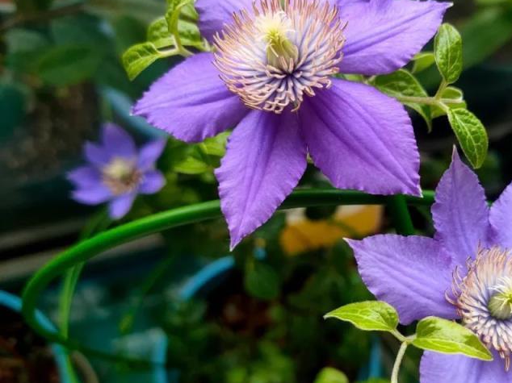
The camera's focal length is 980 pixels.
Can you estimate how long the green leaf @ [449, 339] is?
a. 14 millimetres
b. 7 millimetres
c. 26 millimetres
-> c
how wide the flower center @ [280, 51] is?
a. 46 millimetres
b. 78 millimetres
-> a
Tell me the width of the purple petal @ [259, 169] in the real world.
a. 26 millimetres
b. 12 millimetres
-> a
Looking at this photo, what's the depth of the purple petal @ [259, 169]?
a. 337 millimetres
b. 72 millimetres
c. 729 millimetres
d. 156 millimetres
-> a
